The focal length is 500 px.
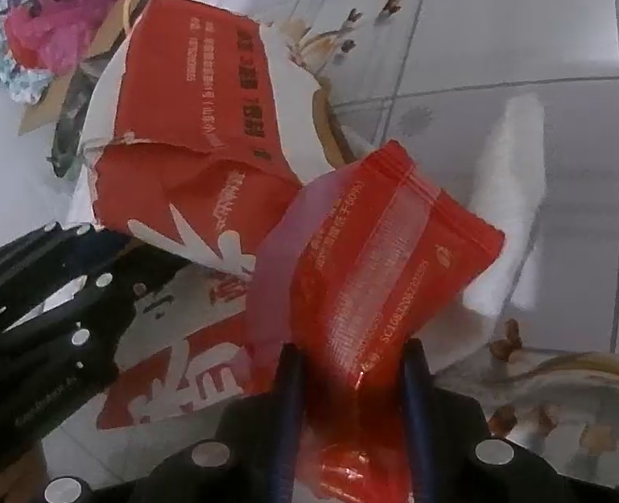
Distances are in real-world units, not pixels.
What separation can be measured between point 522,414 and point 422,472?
0.060m

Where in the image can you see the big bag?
(184,129)

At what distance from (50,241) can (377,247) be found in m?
0.151

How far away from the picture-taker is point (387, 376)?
11.9 cm

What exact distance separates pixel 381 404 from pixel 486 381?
38mm

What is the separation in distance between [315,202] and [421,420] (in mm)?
67

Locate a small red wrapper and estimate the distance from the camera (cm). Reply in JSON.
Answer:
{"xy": [377, 266], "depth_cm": 12.5}

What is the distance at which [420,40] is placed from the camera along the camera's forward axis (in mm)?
209

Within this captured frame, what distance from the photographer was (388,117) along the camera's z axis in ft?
0.665

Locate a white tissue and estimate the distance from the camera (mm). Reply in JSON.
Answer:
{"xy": [514, 202], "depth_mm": 153}

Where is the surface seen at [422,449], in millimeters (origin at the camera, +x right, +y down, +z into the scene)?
(21, 37, 86)

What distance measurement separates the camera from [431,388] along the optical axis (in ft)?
0.339

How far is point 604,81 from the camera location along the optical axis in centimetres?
14.8

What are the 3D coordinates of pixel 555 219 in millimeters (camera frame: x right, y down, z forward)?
(77, -10, 142)

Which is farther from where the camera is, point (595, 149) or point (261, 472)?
point (595, 149)

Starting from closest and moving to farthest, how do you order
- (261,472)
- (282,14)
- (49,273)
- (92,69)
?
(261,472) → (49,273) → (282,14) → (92,69)

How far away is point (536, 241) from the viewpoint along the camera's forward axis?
0.472 ft

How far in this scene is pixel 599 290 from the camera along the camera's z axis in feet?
0.412

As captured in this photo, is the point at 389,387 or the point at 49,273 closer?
the point at 389,387

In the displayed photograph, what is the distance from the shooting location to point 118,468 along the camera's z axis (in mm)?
215
